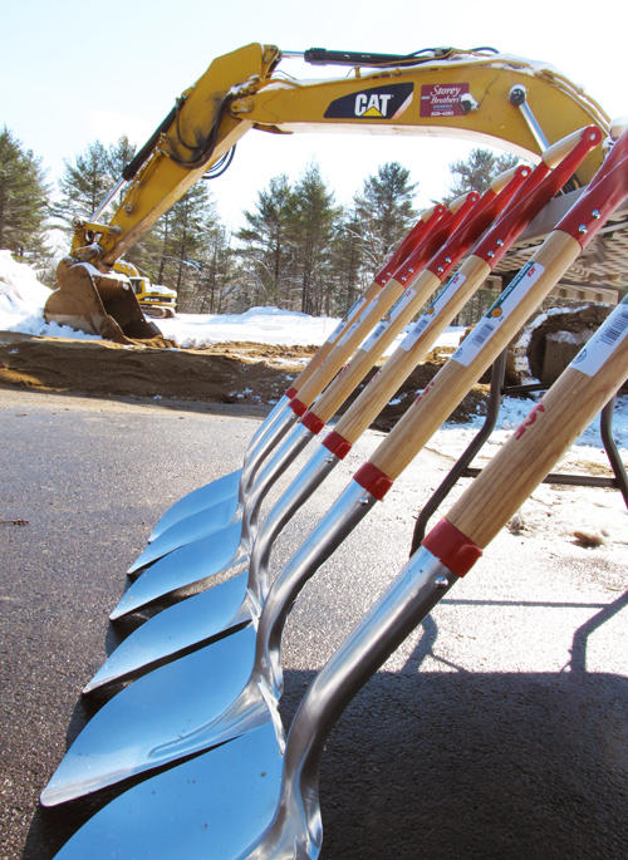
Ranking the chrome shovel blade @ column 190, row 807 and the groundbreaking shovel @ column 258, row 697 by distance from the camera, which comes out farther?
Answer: groundbreaking shovel
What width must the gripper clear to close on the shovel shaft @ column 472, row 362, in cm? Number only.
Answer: 3.2
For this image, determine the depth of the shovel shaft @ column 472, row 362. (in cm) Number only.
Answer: 60.6
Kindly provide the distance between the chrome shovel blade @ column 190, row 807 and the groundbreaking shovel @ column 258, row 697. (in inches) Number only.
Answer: 5.1
